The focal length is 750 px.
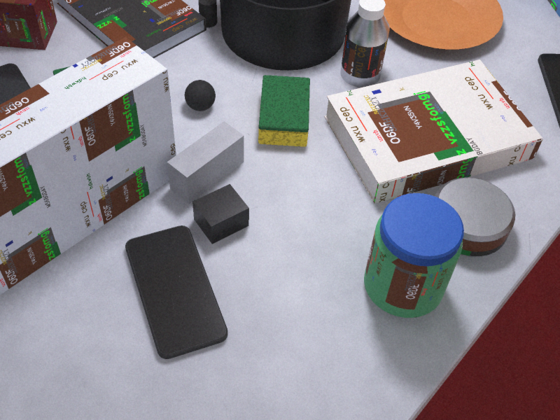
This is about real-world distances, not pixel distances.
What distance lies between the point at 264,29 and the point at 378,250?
0.350 m

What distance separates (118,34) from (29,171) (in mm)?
344

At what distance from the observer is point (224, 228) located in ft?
2.511

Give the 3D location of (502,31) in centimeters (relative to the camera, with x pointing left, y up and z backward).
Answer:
(-30.2, 24.2, -100.9)

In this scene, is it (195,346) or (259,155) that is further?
(259,155)

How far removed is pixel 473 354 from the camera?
5.353ft

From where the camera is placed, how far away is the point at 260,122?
84.2 centimetres

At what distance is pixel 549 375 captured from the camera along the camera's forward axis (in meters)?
1.608

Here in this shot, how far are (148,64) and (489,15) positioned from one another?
521 millimetres

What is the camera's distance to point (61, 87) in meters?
0.684

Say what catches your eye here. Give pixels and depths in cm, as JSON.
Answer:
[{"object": "book", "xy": [430, 129], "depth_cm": 84.1}, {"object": "jar", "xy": [413, 255], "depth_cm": 64.9}, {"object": "sponge", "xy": [284, 110], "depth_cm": 85.4}, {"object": "can", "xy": [479, 213], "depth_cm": 76.8}]

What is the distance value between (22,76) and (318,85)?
0.360 m

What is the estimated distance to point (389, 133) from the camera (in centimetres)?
83.5

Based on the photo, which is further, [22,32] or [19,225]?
[22,32]

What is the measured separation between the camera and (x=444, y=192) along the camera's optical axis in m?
0.784

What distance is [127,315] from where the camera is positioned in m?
0.718

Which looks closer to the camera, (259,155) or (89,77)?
(89,77)

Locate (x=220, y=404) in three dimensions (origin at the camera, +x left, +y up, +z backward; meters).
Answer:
(0.053, -0.174, -0.666)
